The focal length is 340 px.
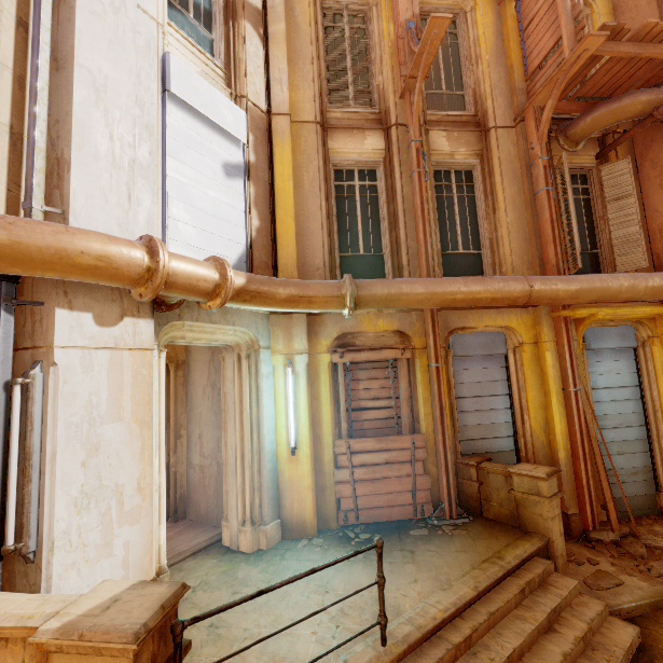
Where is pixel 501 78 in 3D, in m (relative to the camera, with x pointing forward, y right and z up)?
(7.87, 3.82, 5.67)

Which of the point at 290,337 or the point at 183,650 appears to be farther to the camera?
the point at 290,337

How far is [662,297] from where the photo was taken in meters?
6.40

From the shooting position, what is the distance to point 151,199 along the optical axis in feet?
15.1

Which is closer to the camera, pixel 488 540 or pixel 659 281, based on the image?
pixel 488 540

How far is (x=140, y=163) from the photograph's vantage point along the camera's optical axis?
4.55m

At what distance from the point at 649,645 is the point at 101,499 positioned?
6.48 m

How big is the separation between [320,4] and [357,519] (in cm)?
1086

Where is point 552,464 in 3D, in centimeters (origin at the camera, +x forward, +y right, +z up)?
(674, 431, -259)

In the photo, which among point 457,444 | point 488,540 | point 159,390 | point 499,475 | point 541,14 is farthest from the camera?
point 541,14

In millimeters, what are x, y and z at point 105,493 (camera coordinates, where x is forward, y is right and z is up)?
(3522, -2347, -1679)

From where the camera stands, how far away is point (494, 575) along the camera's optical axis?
14.6 feet

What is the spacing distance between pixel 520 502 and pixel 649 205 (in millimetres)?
7232

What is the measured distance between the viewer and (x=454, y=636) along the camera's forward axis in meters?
3.64

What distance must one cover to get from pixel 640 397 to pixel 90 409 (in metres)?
9.94

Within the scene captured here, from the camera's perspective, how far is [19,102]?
3.76 m

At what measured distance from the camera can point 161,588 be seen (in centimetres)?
254

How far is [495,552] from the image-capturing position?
5022mm

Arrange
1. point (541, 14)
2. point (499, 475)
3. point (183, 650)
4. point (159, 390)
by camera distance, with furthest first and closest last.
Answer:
point (541, 14) > point (499, 475) > point (159, 390) > point (183, 650)

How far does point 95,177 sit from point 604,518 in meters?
9.71

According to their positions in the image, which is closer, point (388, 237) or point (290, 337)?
point (290, 337)

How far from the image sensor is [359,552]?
10.8 feet

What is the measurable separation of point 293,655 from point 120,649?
6.50ft
